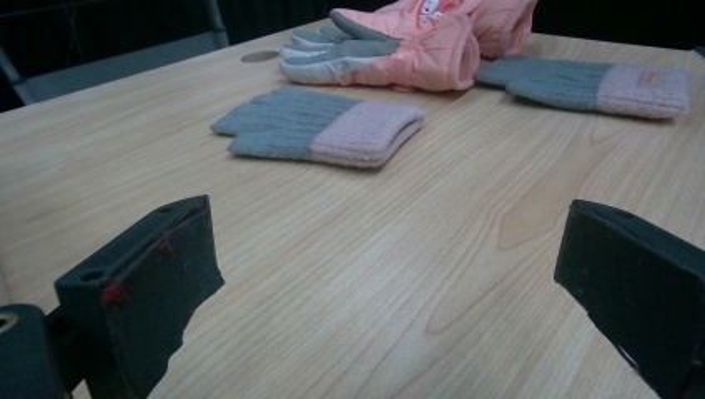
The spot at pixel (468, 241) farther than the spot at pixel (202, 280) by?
0.091m

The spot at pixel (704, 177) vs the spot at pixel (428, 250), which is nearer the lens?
the spot at pixel (428, 250)

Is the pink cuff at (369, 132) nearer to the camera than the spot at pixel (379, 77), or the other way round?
the pink cuff at (369, 132)

